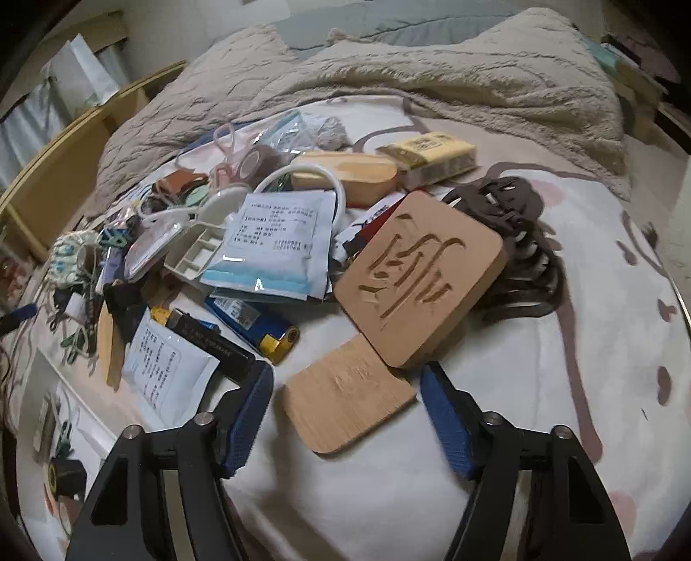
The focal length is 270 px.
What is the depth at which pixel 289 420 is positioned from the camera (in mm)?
118

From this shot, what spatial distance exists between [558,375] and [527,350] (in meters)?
0.021

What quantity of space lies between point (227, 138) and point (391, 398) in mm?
472

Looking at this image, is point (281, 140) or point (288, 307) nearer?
point (288, 307)

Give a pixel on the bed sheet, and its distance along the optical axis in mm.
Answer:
(540, 389), 95 mm

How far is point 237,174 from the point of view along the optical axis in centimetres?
22.1

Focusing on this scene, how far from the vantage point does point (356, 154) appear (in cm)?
19.6

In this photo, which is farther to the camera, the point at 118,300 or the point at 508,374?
the point at 118,300

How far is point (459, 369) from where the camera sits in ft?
0.373

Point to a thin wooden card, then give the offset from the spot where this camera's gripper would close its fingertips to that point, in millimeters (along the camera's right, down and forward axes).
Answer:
[346, 399], offset (-2, 10, -14)

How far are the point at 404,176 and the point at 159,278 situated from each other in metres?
0.235

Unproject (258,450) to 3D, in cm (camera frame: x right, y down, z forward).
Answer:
(-4.4, 7.6, 11.1)

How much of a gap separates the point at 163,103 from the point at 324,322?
0.771 m

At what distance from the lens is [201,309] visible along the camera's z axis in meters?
0.177

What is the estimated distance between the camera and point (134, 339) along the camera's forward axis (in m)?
0.150

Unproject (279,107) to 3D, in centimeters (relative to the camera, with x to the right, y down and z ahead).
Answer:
(-12.0, -33.5, 37.4)

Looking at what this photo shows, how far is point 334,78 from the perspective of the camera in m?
0.310

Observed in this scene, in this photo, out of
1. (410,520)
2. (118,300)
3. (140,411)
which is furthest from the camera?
(118,300)

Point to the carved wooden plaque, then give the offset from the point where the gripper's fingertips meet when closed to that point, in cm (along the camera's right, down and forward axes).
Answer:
[421, 280], offset (3.3, -4.4, -1.1)

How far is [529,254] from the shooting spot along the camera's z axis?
132mm
